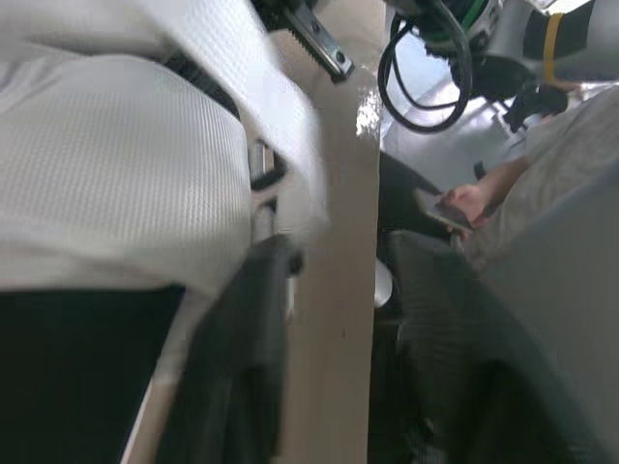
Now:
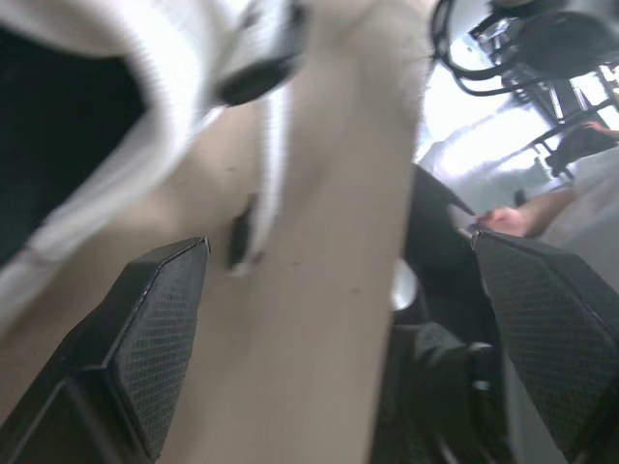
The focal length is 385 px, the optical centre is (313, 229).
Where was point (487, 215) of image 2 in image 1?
[450, 194]
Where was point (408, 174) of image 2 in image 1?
[373, 215]
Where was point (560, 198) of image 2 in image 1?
[514, 168]
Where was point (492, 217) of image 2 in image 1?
[454, 196]
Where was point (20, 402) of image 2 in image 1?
on the gripper
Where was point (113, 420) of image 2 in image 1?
on the gripper
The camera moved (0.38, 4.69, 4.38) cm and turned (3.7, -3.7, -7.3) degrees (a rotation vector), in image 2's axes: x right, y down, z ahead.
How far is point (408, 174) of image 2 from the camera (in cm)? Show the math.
Same point in image 1: (373, 215)
Lens distortion: small
Without the rotation = (373, 215) rotated by (-3.7, 3.7, 7.3) degrees = (398, 249)
Disparity in y = 249 - 174 = 75 px
Pixels from centre = 249 - 229 = 20 px
Depth = (focal length × move down - pixels from centre × move ahead) / disparity = (385 × 4.69 - 20 × 4.38) / 75 = (1805.65 - 87.6) / 75 = 1718.05 / 75 = 22.9 cm
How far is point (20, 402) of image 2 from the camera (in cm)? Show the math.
Same point in image 1: it moves with the camera, so can't triangulate
Depth by eye ≈ 5.3 cm
